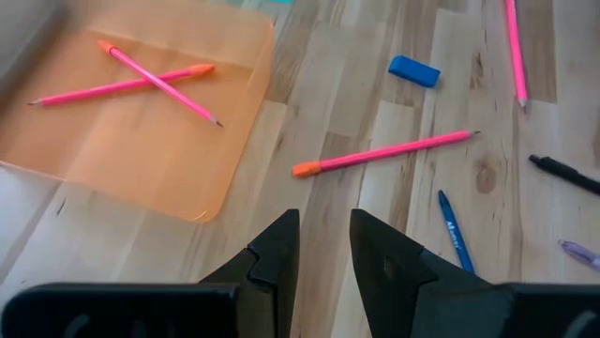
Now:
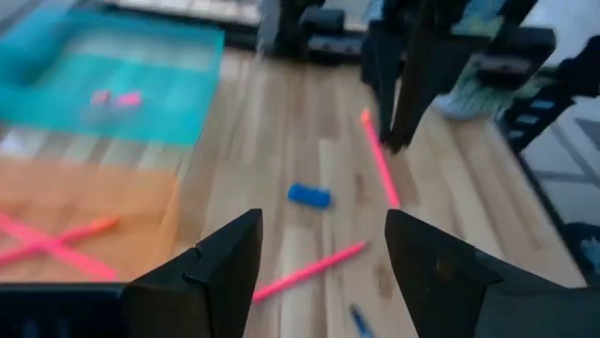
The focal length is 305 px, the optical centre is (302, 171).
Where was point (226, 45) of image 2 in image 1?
out of view
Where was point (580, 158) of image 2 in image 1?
out of view
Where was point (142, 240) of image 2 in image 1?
[235, 90]
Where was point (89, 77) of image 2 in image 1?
out of view
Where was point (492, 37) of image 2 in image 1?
out of view
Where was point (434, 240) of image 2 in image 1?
on the gripper
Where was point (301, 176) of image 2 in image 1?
[408, 48]
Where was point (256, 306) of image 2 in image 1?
[338, 171]
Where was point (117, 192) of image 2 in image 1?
[215, 42]
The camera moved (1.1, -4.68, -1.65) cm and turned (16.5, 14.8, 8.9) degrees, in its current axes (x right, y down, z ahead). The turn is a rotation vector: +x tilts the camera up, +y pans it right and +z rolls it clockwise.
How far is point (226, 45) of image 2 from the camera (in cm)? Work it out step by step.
Same point in image 1: out of view, so can't triangulate
Estimated depth ≈ 54.3 cm
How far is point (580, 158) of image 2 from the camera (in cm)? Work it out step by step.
Same point in image 1: out of view, so can't triangulate
Estimated depth ≈ 179.9 cm
